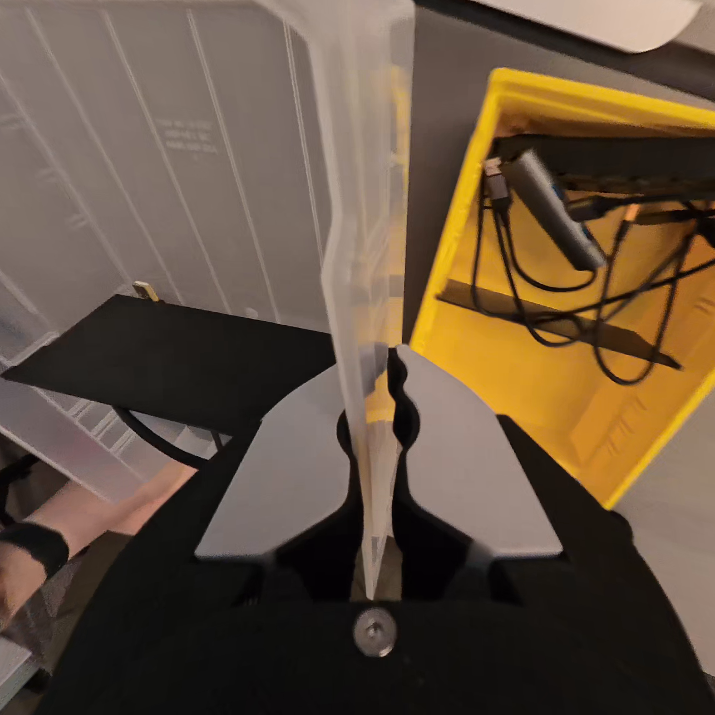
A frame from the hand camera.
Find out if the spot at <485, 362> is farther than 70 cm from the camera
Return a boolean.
False

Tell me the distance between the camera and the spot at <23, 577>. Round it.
34 cm.

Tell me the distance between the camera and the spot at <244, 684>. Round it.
4 cm.

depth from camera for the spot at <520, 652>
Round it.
4 cm.

